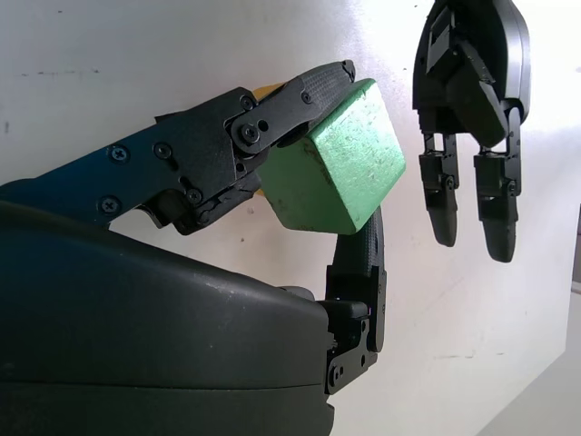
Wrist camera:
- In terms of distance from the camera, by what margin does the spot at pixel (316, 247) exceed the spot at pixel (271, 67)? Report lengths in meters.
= 0.055
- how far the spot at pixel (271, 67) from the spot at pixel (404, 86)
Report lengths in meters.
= 0.145
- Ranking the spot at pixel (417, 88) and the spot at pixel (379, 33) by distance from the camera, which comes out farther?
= spot at pixel (379, 33)
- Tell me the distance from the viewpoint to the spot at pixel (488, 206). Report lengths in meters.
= 0.282
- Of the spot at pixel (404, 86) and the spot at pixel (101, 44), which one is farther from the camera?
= spot at pixel (404, 86)
